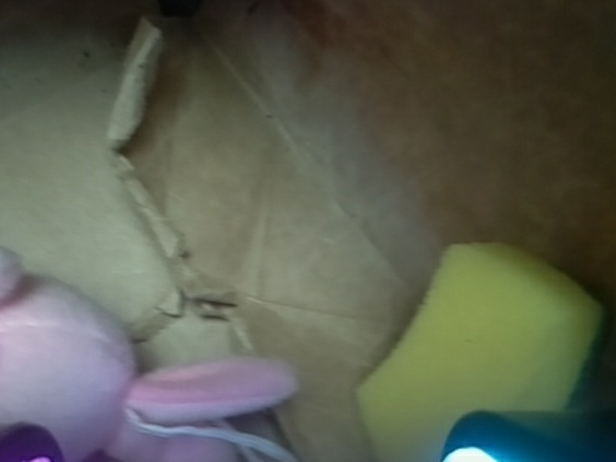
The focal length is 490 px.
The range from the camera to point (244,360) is 4 inches.
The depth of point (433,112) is 5 inches.
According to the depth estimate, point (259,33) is 5 inches from the camera.
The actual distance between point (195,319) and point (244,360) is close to 1 inch.
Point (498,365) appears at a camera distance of 4 inches.
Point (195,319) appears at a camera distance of 5 inches.
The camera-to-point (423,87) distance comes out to 5 inches.
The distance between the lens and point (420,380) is 4 inches.
